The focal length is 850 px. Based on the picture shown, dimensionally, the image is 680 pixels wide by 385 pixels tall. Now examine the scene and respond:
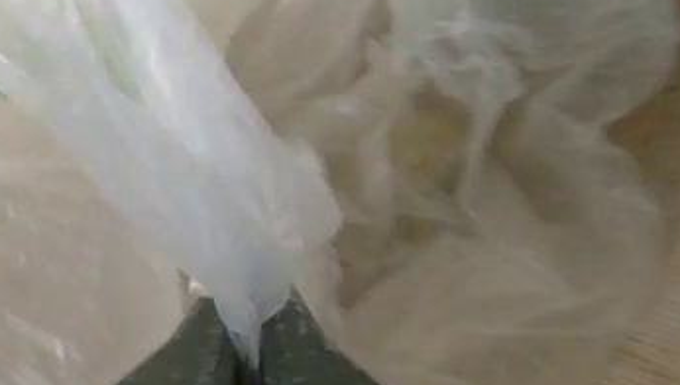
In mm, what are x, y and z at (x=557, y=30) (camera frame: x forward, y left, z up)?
(286, -70, 53)

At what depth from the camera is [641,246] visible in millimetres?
277

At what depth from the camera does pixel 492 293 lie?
0.900 feet

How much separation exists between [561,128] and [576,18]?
36 mm

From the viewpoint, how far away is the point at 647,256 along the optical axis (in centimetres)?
27.4

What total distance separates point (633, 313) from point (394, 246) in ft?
0.252

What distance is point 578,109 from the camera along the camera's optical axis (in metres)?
0.294

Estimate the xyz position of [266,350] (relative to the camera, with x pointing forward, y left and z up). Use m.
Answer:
(0.104, 0.009, -0.020)

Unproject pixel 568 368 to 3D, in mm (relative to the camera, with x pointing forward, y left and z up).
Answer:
(261, -68, -53)

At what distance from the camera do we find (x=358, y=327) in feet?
0.913

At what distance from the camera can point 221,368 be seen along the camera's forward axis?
0.097 m

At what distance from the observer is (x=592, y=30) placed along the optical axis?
0.284 m

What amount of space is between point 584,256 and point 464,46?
0.080m

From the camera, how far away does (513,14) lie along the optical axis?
0.937 ft

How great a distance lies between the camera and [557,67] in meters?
0.291
